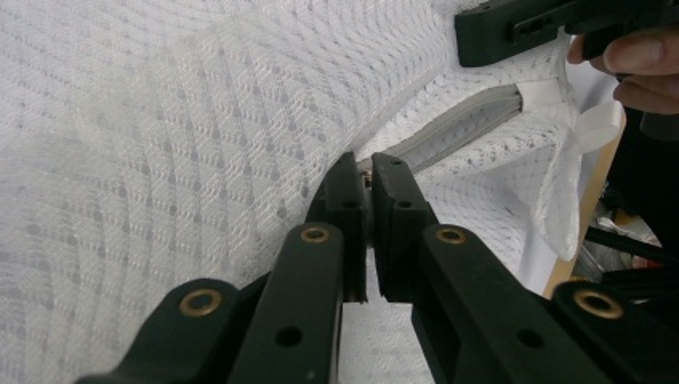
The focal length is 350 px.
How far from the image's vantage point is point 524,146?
14.8cm

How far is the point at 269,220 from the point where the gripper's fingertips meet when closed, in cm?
3.2

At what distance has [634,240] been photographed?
118.6cm

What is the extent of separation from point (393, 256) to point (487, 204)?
10.6 cm

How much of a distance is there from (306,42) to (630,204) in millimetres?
1690

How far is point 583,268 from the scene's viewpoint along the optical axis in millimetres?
1264

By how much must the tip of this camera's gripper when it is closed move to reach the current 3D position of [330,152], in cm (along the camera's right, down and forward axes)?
(-0.8, -1.0, 1.9)

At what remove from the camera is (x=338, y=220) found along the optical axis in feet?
0.28

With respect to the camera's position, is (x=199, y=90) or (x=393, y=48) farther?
(x=393, y=48)

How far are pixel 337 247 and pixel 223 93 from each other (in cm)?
8.2

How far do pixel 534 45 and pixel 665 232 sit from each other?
5.213ft

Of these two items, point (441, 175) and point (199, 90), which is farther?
point (441, 175)

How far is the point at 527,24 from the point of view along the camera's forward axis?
0.506 ft

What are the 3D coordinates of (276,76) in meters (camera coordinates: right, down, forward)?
(-0.024, -0.044, 0.132)

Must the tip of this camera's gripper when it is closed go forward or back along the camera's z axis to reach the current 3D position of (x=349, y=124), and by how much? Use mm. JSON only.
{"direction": "forward", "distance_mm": 28}

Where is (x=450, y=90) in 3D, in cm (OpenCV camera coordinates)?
(5.3, -4.9, 16.7)

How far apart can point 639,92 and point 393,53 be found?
0.447ft

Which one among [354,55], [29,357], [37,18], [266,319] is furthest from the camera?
[354,55]

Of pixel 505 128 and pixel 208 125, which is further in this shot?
pixel 505 128

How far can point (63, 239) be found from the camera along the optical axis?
9.4 cm

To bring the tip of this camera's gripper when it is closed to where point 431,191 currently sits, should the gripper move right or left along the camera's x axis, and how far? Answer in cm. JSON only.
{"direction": "right", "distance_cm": 3.5}

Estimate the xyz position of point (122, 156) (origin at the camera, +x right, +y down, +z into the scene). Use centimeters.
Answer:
(-6.7, -1.1, 10.6)

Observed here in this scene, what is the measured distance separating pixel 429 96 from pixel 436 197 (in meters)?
0.05

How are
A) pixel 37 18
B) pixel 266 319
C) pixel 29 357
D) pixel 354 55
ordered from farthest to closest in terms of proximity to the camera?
pixel 354 55 → pixel 37 18 → pixel 29 357 → pixel 266 319

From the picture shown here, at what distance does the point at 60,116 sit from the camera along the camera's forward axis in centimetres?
10.5

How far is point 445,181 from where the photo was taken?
0.15m

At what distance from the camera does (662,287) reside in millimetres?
1147
